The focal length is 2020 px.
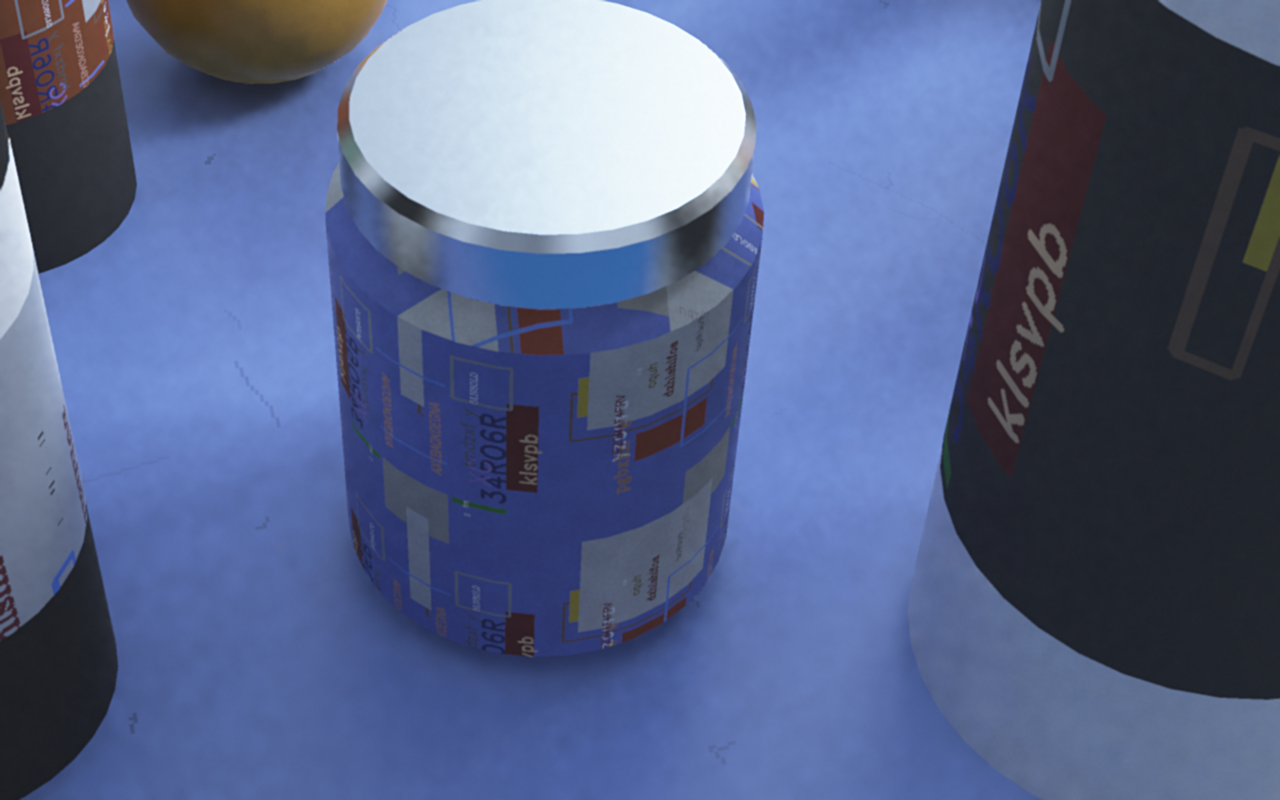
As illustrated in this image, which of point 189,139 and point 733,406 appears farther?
point 189,139

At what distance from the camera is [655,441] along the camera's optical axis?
33.1 cm

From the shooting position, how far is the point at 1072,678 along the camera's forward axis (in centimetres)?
33.0

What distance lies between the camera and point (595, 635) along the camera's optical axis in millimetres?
361

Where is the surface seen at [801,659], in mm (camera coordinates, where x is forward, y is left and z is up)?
(372, -30, -48)

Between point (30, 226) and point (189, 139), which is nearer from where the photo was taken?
point (30, 226)

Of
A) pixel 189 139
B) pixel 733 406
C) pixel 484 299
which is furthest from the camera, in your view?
pixel 189 139

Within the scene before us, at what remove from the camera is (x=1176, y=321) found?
0.903 feet

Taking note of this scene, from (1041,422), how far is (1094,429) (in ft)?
0.04

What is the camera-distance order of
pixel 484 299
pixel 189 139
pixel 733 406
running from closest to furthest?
pixel 484 299 → pixel 733 406 → pixel 189 139

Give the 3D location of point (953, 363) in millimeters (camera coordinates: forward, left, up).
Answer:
(430, -67, 8)

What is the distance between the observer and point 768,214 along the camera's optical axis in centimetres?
46.3

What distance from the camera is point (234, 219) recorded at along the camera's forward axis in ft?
1.48

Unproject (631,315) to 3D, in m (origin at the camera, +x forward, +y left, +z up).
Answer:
(0.312, 0.001, 0.013)

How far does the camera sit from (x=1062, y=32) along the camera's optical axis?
0.906 feet

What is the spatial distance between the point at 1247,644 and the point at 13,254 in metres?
0.19

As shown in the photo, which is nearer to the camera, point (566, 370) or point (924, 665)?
point (566, 370)

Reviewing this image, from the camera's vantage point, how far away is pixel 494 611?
0.35m

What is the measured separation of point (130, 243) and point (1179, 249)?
255 millimetres

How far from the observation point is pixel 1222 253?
26.4 cm

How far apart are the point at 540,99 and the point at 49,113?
0.455ft

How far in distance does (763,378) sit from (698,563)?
0.07m

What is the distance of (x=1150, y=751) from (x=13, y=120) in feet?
0.82
